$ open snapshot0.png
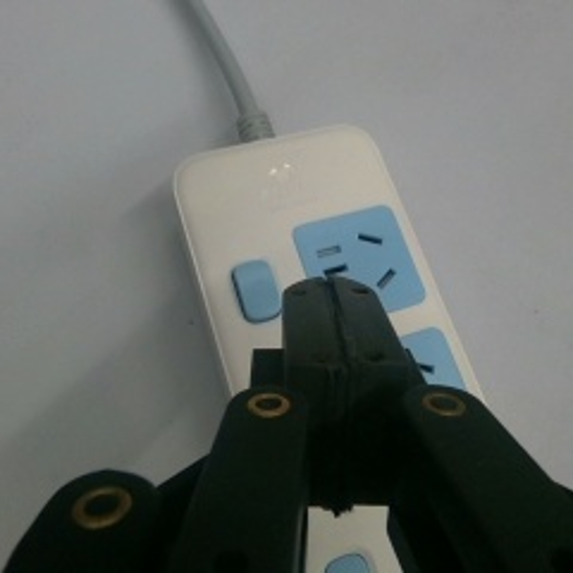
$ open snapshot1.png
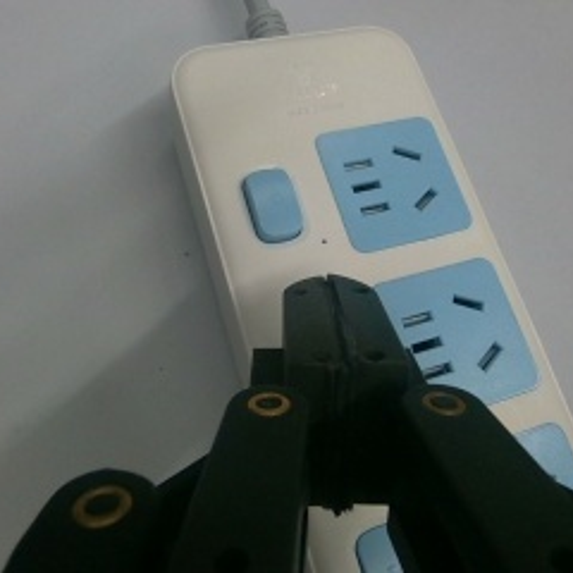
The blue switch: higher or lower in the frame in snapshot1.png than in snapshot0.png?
higher
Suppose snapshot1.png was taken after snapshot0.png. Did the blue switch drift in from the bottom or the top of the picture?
the bottom
